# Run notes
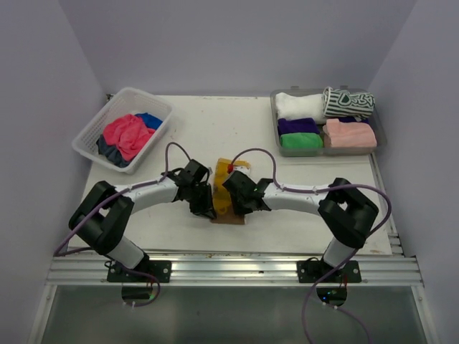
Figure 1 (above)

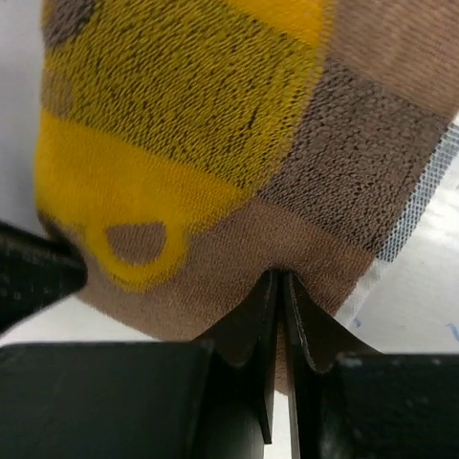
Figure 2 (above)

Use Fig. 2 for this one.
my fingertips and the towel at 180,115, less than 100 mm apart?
yes
